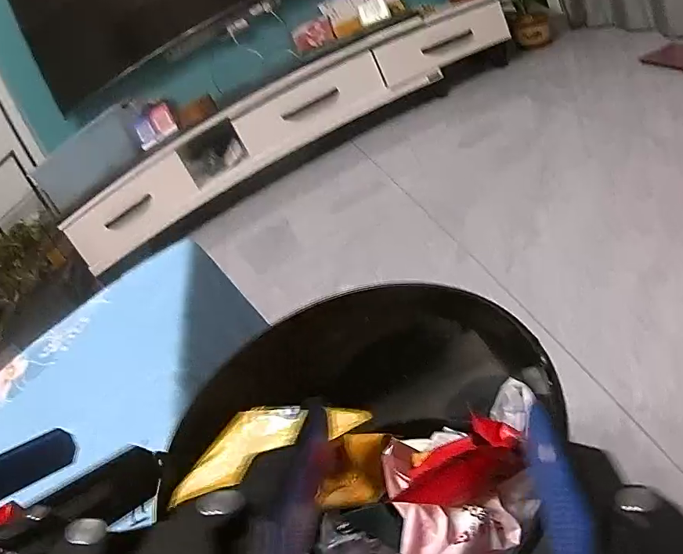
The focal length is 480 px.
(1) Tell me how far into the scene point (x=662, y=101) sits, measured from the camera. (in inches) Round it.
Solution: 45 inches
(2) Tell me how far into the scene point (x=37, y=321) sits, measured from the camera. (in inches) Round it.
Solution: 66 inches
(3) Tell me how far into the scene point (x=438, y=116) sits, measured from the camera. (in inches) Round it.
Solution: 67 inches
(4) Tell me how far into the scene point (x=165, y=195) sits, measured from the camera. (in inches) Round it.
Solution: 71 inches
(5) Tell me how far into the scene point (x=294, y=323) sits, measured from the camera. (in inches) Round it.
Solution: 12 inches
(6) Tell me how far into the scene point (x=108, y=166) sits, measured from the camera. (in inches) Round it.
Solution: 70 inches
